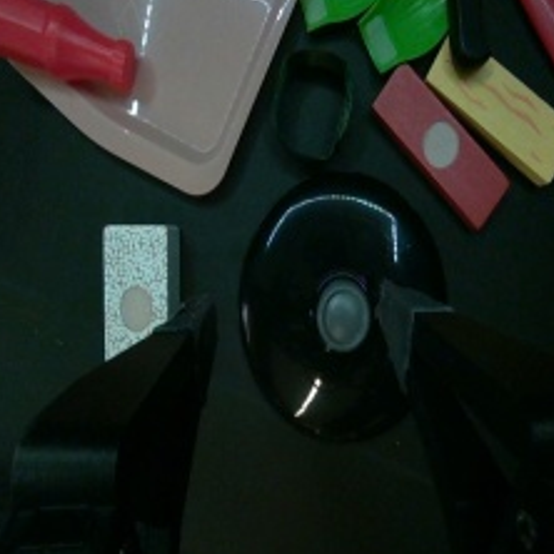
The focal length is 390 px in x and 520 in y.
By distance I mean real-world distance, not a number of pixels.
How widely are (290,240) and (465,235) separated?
0.328 ft

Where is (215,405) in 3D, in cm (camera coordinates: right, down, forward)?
(-3.8, 6.0, 24.6)

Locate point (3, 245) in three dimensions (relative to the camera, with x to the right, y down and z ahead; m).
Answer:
(-0.182, -0.016, 0.261)

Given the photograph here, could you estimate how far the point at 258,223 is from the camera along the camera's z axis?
238mm

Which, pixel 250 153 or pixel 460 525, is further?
pixel 250 153

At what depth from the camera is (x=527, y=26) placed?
21.1 centimetres

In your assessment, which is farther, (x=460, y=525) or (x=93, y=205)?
(x=93, y=205)

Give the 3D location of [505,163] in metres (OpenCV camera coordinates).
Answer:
(0.129, -0.048, 0.217)

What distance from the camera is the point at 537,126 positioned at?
0.201 meters

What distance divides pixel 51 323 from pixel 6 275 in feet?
0.131

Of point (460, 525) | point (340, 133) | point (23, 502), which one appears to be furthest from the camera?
point (340, 133)

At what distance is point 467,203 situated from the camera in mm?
211

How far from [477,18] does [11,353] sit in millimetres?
321

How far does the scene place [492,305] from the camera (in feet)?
0.725

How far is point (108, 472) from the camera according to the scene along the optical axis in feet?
0.231

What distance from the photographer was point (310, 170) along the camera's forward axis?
0.232m

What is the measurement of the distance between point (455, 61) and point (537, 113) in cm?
4.7

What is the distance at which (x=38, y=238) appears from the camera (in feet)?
0.844

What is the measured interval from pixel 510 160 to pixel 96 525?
22.8 cm

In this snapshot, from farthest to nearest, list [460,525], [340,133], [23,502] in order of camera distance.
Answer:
[340,133] → [460,525] → [23,502]

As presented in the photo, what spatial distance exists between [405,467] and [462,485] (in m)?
0.138

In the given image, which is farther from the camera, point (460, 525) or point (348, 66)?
point (348, 66)

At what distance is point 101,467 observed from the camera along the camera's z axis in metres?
0.071
